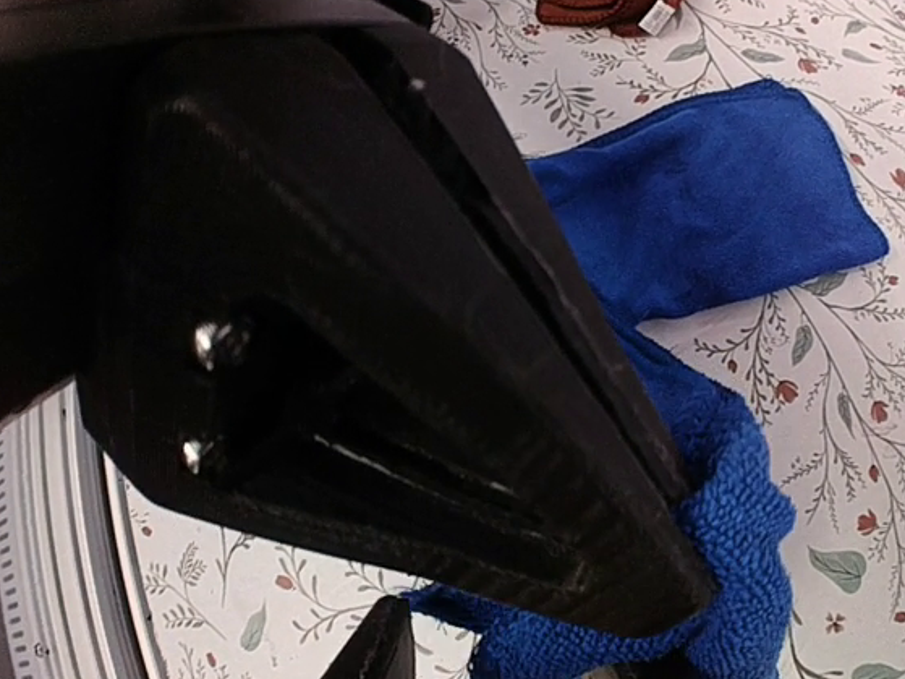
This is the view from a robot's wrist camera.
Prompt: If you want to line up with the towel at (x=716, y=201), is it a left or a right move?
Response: From what I can see, right.

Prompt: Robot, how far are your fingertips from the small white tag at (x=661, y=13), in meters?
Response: Looks like 0.370 m.

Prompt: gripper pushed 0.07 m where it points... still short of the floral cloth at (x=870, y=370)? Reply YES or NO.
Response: YES

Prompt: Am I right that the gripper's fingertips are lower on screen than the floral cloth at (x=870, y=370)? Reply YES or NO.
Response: YES.

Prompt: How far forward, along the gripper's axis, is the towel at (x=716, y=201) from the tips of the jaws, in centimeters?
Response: Approx. 21.7 cm.

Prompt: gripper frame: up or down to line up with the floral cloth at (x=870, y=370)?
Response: Shift down.

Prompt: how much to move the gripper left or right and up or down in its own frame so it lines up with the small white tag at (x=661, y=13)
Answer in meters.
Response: Shift 0.116 m right and 0.149 m up.

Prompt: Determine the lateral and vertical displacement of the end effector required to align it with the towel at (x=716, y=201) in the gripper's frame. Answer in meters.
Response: Shift 0.122 m right and 0.035 m up.

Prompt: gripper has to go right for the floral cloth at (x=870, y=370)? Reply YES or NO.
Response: YES

